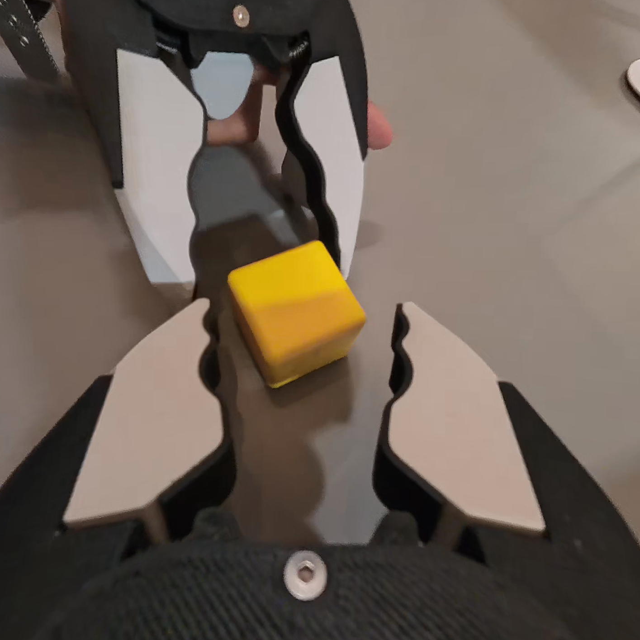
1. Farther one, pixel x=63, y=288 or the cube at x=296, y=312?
pixel x=63, y=288
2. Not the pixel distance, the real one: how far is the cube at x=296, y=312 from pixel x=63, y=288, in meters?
0.121
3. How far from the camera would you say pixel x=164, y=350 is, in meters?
0.097
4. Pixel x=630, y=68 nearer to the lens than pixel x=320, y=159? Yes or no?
no
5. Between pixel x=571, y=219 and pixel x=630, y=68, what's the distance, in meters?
0.168
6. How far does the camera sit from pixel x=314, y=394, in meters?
0.166
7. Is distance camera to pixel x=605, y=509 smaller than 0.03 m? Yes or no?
no
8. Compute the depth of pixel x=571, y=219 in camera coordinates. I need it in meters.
0.226
